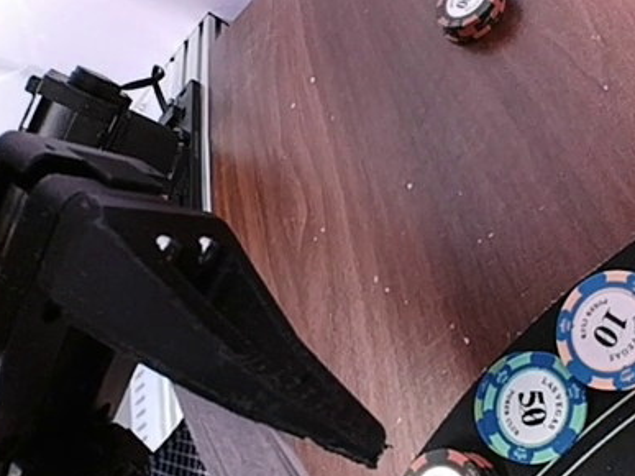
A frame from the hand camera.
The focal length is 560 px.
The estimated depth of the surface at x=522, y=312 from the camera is 0.201 m.
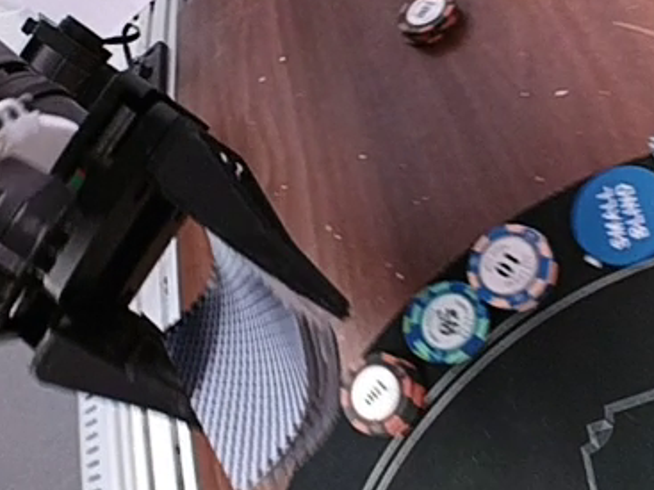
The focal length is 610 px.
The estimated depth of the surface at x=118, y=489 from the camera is 0.388 m.
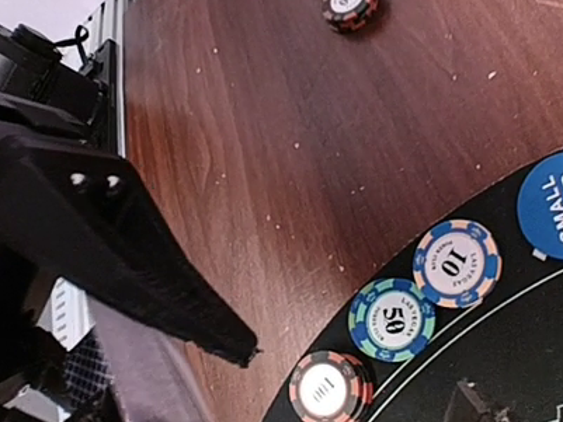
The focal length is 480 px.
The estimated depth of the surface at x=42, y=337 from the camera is 0.162 m.
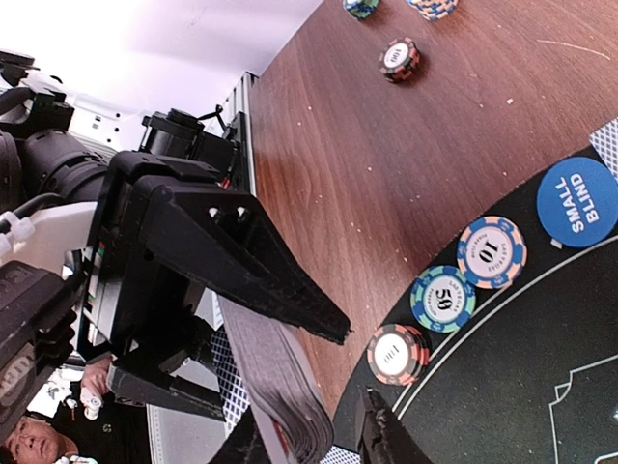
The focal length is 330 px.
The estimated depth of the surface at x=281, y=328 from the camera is 0.103 m.
